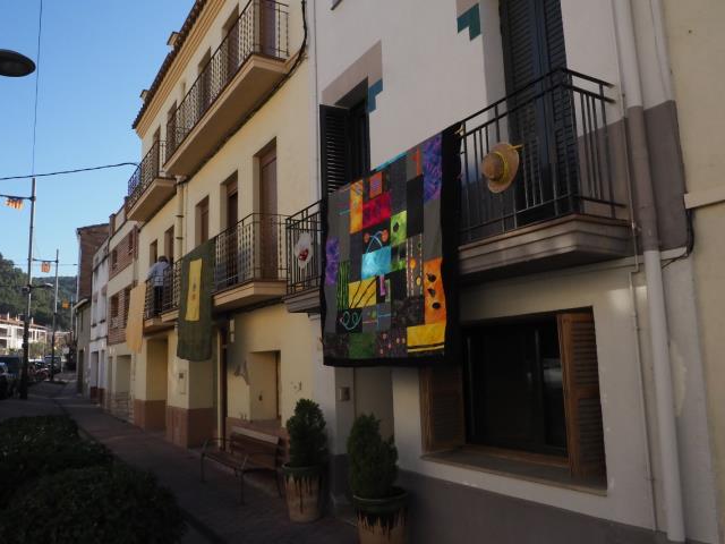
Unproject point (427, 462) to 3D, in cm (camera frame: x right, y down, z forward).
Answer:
(65, 191, 619)

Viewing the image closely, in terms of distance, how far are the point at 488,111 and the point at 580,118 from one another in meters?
1.10

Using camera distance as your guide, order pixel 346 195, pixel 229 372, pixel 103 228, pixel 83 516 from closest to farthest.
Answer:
pixel 83 516
pixel 346 195
pixel 229 372
pixel 103 228

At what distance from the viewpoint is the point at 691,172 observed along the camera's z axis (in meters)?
4.07

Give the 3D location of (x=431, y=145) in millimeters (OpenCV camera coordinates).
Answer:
(632, -1163, 5691)

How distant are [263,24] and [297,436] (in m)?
6.94

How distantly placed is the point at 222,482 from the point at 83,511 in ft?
21.3

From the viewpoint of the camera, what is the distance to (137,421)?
1835cm

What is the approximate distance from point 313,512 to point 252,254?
162 inches

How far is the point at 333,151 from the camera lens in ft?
27.5

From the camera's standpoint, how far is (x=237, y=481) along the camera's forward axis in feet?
33.1

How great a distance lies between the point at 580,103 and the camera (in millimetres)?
4730

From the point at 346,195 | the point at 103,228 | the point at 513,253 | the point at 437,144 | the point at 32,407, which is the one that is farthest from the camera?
the point at 103,228

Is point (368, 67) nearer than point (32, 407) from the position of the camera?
Yes

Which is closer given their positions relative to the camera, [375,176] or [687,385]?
[687,385]

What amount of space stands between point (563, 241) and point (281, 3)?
24.1 feet

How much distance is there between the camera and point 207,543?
6.93 meters

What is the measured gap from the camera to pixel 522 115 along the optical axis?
580cm

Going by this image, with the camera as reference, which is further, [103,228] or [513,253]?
[103,228]

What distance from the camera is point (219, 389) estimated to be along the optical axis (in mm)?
12654

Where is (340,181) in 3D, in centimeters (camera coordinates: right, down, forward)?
(-30, -122, 838)

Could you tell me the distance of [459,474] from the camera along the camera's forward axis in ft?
19.0

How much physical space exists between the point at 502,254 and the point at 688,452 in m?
1.83
